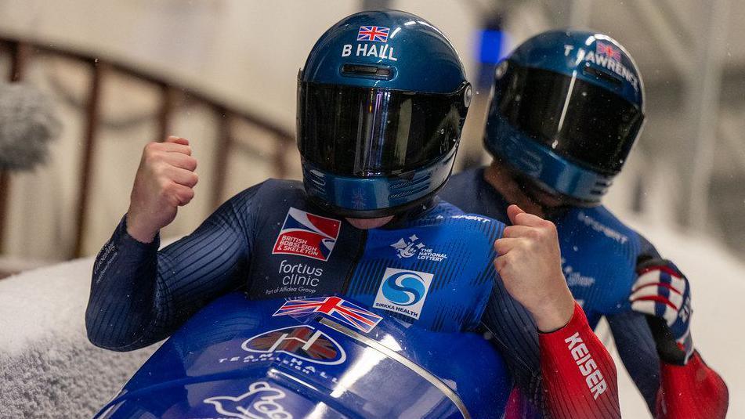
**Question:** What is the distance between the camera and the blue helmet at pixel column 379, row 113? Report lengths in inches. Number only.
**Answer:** 67.1

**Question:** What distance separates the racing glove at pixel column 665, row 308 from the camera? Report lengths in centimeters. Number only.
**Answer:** 213.2

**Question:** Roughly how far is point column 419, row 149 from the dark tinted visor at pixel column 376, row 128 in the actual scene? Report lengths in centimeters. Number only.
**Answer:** 8.4

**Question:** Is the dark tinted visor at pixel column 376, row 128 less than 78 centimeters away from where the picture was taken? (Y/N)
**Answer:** N

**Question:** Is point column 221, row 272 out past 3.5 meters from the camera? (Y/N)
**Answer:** N

